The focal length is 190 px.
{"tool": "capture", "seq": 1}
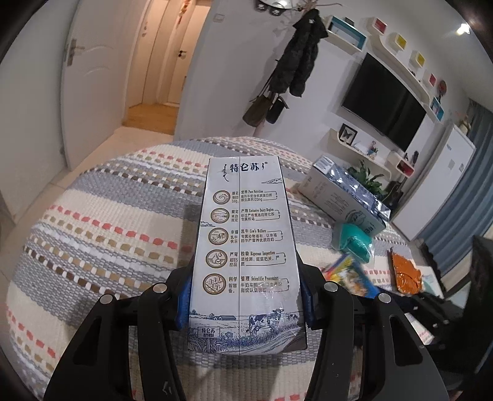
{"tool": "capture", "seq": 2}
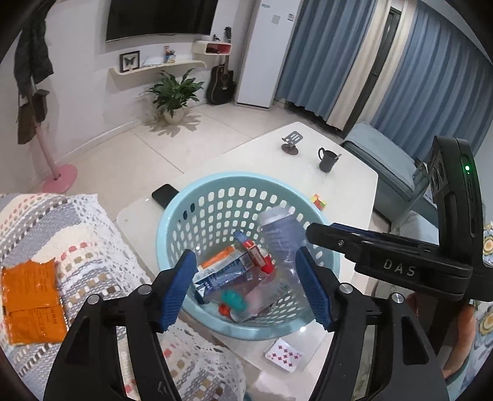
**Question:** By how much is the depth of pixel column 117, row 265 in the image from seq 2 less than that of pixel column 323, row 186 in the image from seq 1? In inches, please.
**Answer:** 3.5 inches

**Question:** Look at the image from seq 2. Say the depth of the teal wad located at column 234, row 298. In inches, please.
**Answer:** 14.3 inches

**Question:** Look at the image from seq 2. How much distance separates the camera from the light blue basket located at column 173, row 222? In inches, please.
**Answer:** 10.0 inches

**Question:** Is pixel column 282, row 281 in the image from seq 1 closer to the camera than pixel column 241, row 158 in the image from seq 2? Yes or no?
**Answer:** yes

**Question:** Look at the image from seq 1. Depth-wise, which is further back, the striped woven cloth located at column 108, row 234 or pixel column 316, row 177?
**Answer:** pixel column 316, row 177

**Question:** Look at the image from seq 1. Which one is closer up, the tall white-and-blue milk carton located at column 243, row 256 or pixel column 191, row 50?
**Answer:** the tall white-and-blue milk carton located at column 243, row 256

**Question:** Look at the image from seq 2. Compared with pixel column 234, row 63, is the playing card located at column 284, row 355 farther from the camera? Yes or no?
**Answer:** no

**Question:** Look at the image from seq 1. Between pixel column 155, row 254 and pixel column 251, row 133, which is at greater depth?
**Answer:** pixel column 251, row 133

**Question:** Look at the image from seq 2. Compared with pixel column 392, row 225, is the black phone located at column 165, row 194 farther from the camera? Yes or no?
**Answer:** no

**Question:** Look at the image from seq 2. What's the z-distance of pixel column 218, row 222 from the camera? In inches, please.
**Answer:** 15.6 inches

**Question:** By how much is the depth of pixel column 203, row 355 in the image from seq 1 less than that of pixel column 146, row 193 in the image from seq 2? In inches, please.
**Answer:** 37.6 inches

